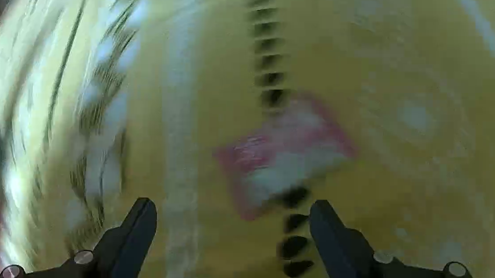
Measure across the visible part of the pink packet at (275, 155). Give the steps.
True span ≈ 8.6 cm
Edges: (229, 184), (334, 120)
Apparent span = sqrt((334 - 229)^2 + (184 - 120)^2) = 123 px
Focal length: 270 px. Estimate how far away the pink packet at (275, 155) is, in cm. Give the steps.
Depth = focal length * true span / apparent span = 270 * 8.6 / 123 = 18.9 cm
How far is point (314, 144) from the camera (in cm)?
17.6
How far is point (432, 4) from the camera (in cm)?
16.0
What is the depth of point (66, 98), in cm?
34.4
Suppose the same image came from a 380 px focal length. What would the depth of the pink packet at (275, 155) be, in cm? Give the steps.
Depth = focal length * true span / apparent span = 380 * 8.6 / 123 = 26.6 cm
